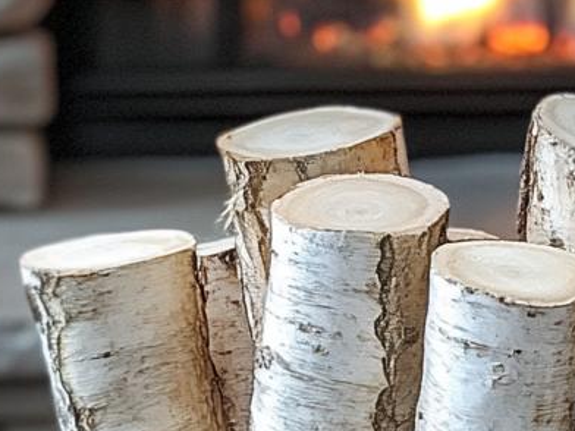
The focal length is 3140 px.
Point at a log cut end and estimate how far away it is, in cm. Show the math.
Position in the image: (311, 135)
Endpoints: (216, 144), (401, 125)
Apparent span = sqrt((401 - 216)^2 + (144 - 125)^2) = 186 px
True span: about 9.9 cm
Distance = focal length * true span / apparent span = 3140 * 9.9 / 186 = 167.1 cm
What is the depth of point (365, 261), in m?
1.51
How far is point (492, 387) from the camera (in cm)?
148.0
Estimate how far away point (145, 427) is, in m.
1.61
